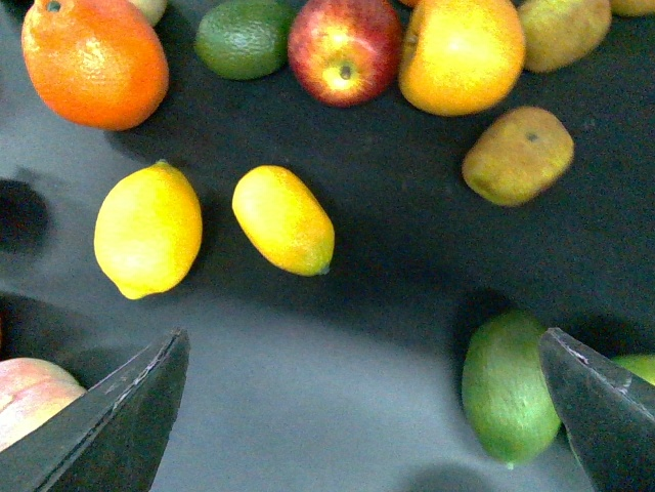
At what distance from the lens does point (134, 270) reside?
258 mm

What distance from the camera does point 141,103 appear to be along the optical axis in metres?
0.31

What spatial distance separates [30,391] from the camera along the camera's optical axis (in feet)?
0.79

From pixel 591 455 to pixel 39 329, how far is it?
1.130ft

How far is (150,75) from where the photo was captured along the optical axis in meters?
0.31

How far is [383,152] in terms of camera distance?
1.063ft

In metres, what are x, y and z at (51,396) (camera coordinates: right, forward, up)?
(-0.165, 0.242, -0.087)

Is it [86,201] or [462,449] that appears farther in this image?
[86,201]

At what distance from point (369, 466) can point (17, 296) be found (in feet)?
0.94

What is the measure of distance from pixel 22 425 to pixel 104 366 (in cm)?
6.4

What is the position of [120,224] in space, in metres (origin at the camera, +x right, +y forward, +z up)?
(-0.132, 0.258, 0.016)

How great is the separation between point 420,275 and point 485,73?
140mm

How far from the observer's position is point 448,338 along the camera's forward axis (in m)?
0.28

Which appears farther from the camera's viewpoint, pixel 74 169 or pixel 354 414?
pixel 74 169

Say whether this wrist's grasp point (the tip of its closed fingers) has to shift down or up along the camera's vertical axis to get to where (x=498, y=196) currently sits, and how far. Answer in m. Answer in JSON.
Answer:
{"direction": "up", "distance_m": 0.059}

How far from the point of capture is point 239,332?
11.45 inches

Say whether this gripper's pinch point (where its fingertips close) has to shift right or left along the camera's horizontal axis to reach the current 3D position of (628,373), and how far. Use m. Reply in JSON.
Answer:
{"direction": "right", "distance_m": 0.052}

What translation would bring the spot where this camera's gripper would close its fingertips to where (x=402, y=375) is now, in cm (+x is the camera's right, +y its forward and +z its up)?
(4.3, 17.3, -6.1)

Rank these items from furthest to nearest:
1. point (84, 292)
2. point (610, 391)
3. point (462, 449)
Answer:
point (84, 292), point (462, 449), point (610, 391)

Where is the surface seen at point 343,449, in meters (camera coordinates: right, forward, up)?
(0.010, 0.261, -0.128)

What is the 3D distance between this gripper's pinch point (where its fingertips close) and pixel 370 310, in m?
0.19

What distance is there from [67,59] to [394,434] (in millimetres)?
328

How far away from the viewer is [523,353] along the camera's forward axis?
0.760 ft

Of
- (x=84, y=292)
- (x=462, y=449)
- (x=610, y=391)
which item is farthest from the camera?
(x=84, y=292)

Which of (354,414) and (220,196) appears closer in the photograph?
(354,414)

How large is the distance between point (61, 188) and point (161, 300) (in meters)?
0.13

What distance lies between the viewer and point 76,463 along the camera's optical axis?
0.203 feet
